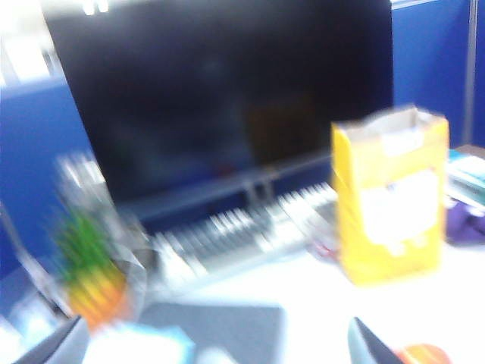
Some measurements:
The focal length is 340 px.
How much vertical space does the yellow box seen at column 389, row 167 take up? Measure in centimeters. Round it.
I'd say 27 centimeters.
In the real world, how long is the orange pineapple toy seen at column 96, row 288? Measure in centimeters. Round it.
I make the orange pineapple toy seen at column 96, row 288 about 19 centimeters.
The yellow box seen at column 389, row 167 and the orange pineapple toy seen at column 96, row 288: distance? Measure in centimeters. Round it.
Just about 49 centimeters.
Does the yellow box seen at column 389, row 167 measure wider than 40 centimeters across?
no
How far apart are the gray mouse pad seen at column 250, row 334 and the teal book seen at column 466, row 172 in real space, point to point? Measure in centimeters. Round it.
53 centimeters
